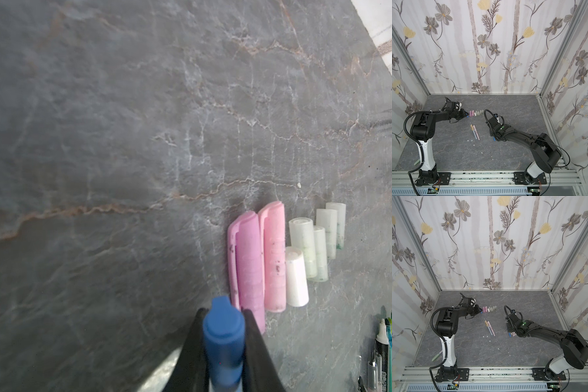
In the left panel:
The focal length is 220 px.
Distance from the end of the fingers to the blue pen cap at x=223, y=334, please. Close to 31 mm.
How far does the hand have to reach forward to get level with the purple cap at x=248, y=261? Roughly 22 mm.
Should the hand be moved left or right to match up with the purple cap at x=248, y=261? The answer is right.
